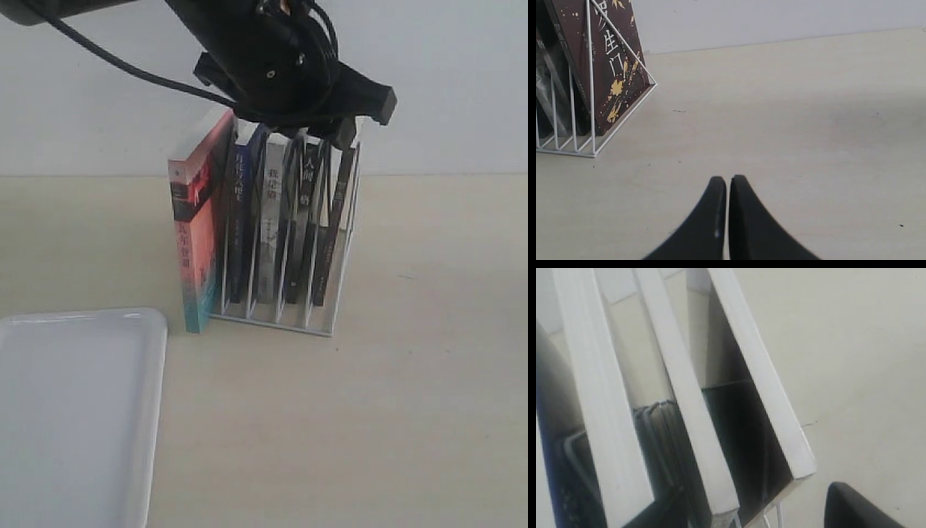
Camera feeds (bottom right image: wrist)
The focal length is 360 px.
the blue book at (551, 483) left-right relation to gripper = left
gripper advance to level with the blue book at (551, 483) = 2.0 cm
